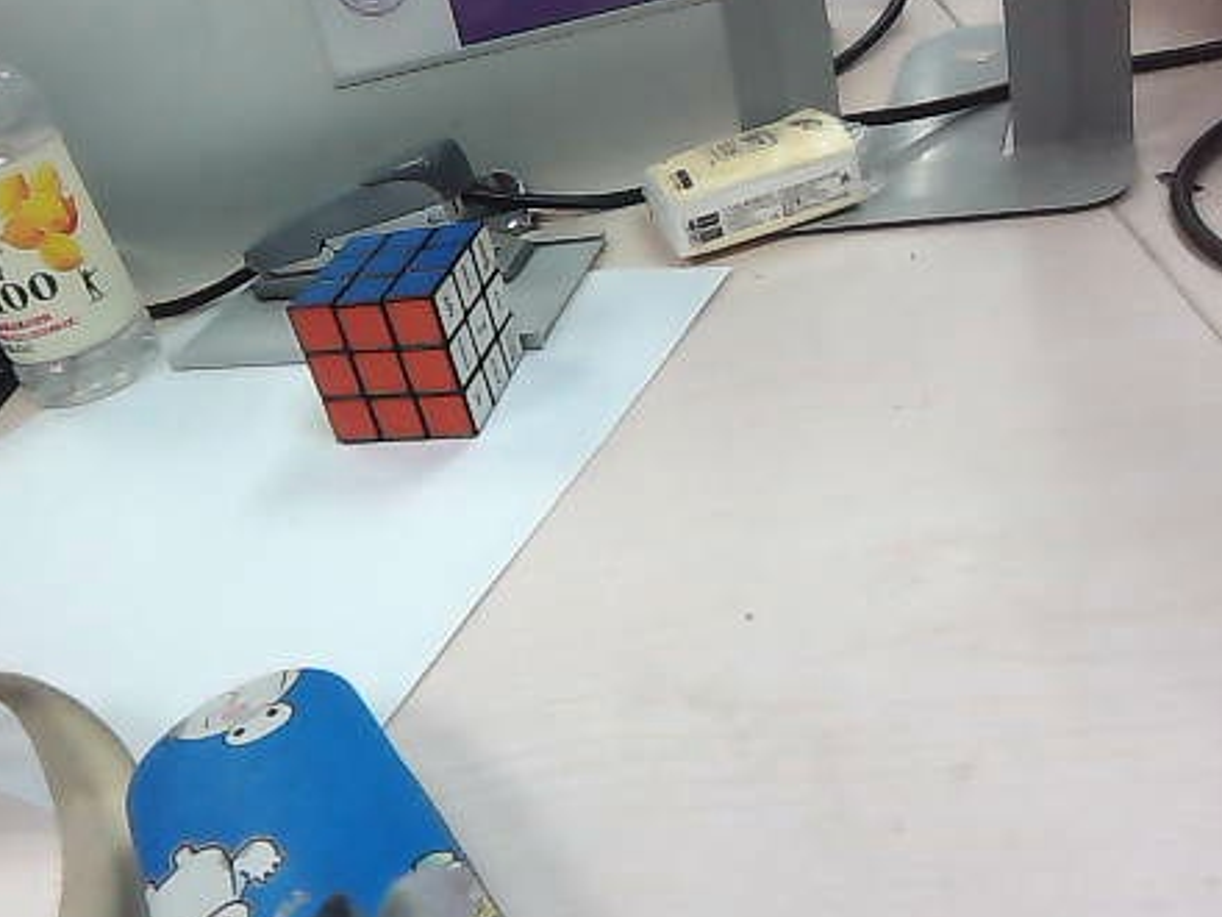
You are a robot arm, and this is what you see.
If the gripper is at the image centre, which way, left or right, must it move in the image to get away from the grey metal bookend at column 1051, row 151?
left

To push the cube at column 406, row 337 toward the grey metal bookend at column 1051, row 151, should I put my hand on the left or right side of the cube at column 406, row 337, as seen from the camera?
left

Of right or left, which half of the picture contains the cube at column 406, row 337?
left

